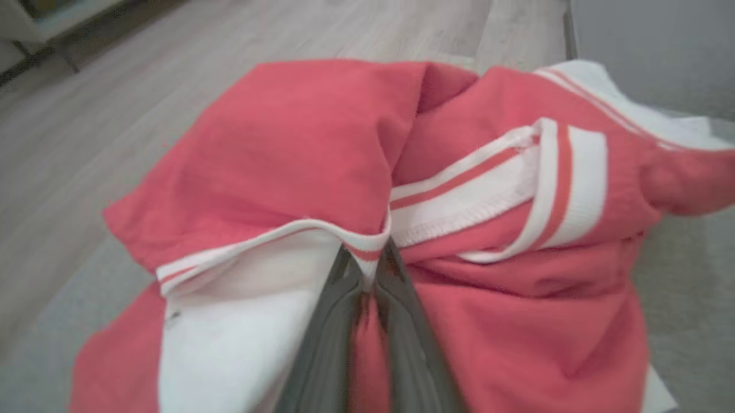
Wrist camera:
Along the camera's viewing axis, the spot at (111, 49) is 117.9 centimeters out.
The depth of the spot at (66, 285) is 55.5 centimeters.
In the depth comparison of the spot at (256, 55) and the spot at (585, 22), the closer one is the spot at (585, 22).
Seen from the camera, the spot at (171, 60) lies at a depth of 107.8 centimeters.
The spot at (358, 42) lies at roughly 105.9 centimeters from the camera.
The distance from the camera to the spot at (396, 44) comes out to 103.8 centimeters.
